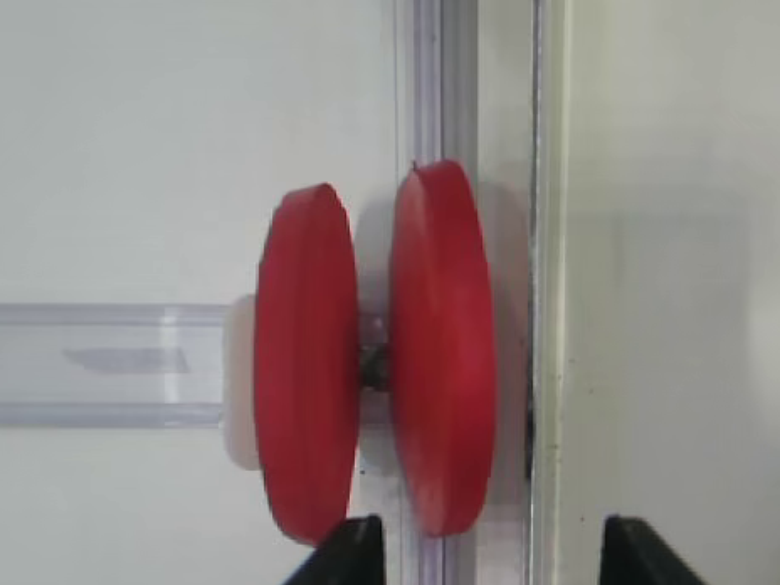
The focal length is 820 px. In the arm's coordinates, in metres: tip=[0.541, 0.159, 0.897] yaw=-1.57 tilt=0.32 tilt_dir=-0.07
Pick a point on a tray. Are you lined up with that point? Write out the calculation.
Tray: pixel (542, 500)
Where the gripper would land: (487, 488)
Offset right in the image ≈ 0.017 m
Offset up in the image ≈ -0.018 m
Image right, in the arm's axes = (cos(yaw), sin(yaw)) = (cos(-1.57), sin(-1.57)) = (0.001, -1.000)
Image up, in the arm's axes = (-sin(yaw), cos(yaw)) = (1.000, 0.001)
Move = offset right * image right + offset up * image up = 0.017 * (0.001, -1.000) + (-0.018) * (1.000, 0.001) = (-0.018, -0.017) m
Target = tip + move = (0.541, 0.159) + (-0.018, -0.017) = (0.523, 0.142) m
Length of the move = sqrt((-0.018)^2 + (-0.017)^2) = 0.025 m
Lined up (within 0.02 m)? 0.025 >= 0.02, so no
